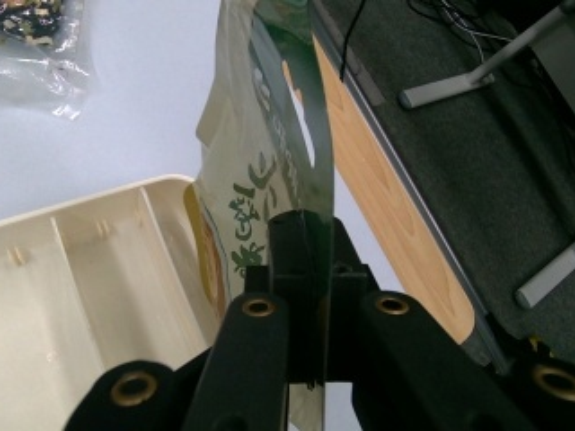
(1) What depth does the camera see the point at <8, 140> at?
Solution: ~25 cm
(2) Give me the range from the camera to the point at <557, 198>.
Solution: ~157 cm
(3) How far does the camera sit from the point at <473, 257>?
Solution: ~131 cm
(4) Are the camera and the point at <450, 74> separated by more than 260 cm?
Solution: no
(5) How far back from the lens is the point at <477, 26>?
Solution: ~171 cm
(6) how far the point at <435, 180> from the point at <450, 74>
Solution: ~49 cm
